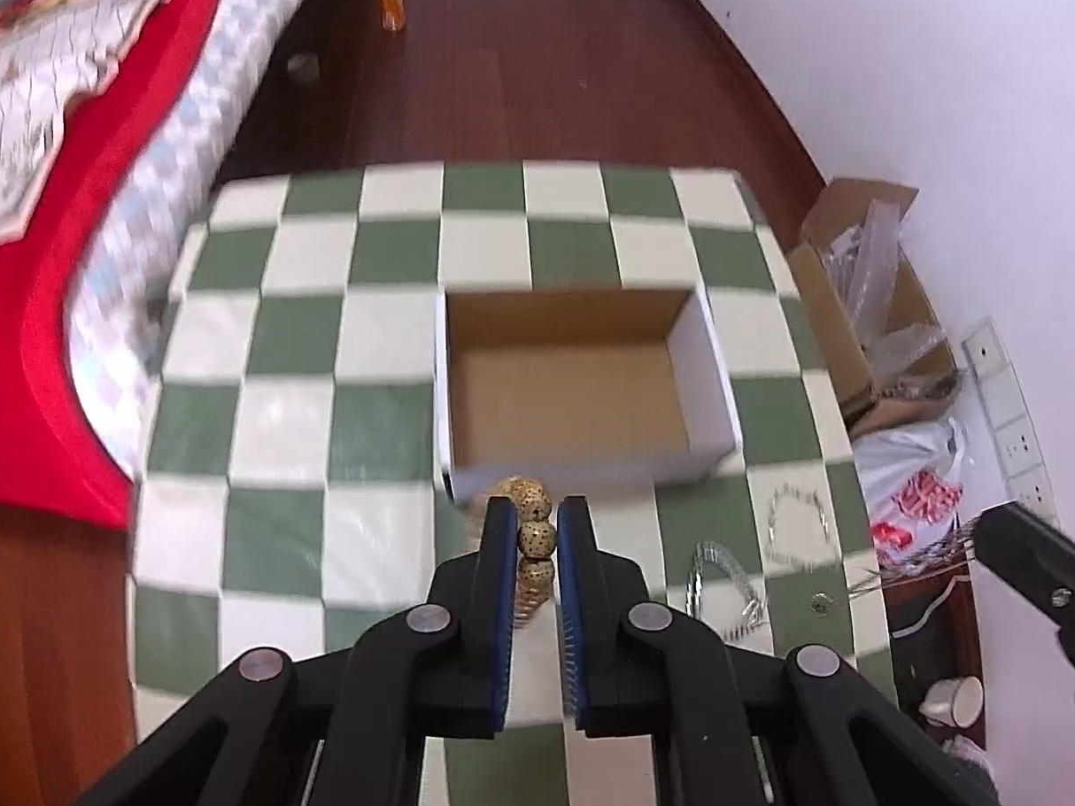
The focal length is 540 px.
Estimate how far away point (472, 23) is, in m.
1.452
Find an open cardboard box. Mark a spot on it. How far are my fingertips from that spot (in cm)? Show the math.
Where the fingertips would meet: pixel (531, 511), depth ≈ 13.1 cm
Open cardboard box: pixel (574, 381), depth ≈ 40.4 cm
Ahead = object depth - fingertip depth = 40.4 - 13.1 = 27.3 cm
Right of the fingertips ≈ 3.1 cm
Down from the fingertips ≈ -2.6 cm
Distance = √(ahead² + right² + down²) = √(27.3² + 3.1² + (-2.6)²) = 27.6 cm
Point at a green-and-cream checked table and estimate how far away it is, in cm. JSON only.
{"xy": [317, 443], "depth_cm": 36.3}
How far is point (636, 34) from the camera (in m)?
1.518
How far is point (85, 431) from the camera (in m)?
0.372
